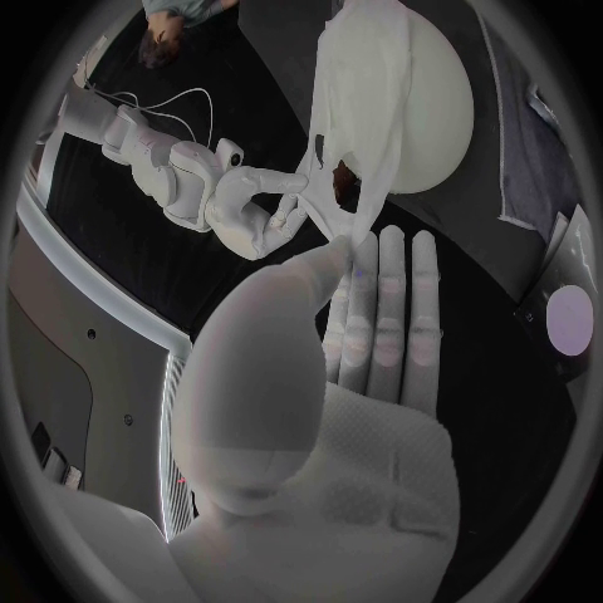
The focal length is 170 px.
Question: How far is the surface at (166, 293) from the surface at (175, 287)? Measure in cm. Tell me briefly.
Answer: The distance from the surface at (166, 293) to the surface at (175, 287) is 10.3 cm.

Question: How far is the surface at (175, 235) from where the picture was taken? Measure in cm. Tell me briefly.
Answer: From the lens, the surface at (175, 235) is about 79.5 cm away.

Question: Quick one: depth of the surface at (166, 255)? Measure in cm. Tell me briefly.
Answer: From the viewpoint of this photo, the surface at (166, 255) is 84.0 cm away.

Question: The surface at (152, 337) — depth? Measure in cm. Tell me briefly.
Answer: From the lens, the surface at (152, 337) is about 95.1 cm away.

Question: Quick one: depth of the surface at (163, 312)? Measure in cm. Tell me briefly.
Answer: The camera sees the surface at (163, 312) at a depth of 108.4 cm.

Question: i need the depth for the surface at (175, 287)
Measure in cm. Tell me briefly.
Answer: The camera sees the surface at (175, 287) at a depth of 98.8 cm.

